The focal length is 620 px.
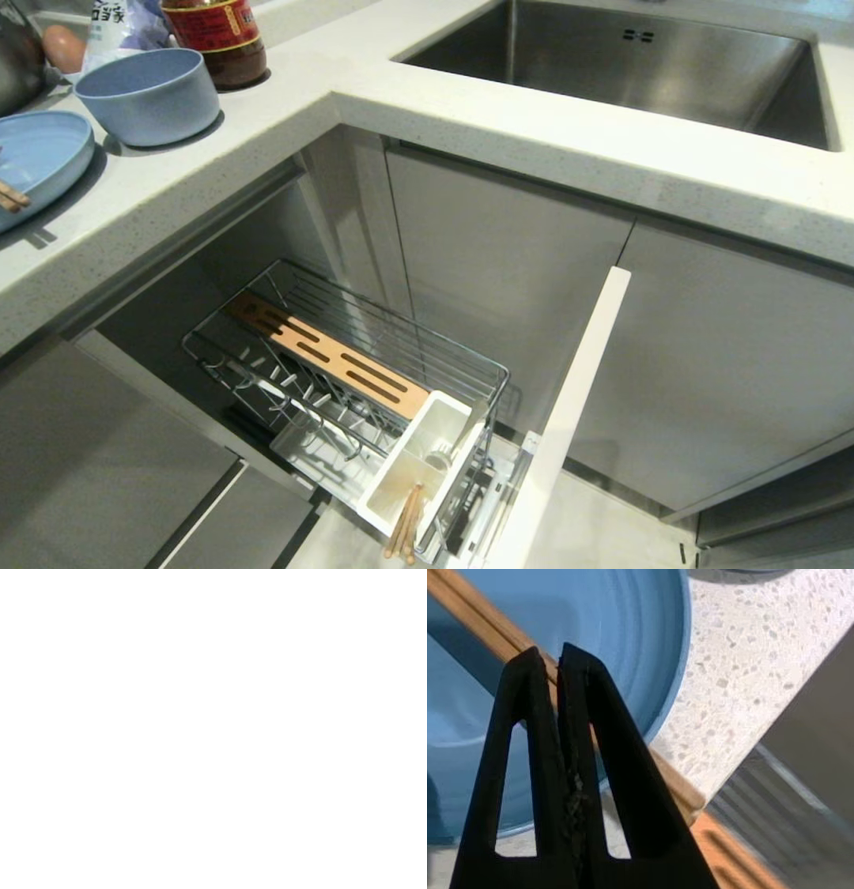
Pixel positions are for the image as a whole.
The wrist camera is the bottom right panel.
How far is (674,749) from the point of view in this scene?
269mm

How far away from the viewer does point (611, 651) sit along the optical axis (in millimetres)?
262

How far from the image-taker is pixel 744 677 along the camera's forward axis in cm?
29.0

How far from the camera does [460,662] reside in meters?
0.244

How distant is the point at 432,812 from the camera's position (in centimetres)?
21.7

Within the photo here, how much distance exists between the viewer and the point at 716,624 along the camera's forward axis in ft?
0.965

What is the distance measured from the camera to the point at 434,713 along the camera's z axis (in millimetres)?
233

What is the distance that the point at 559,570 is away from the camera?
270 millimetres
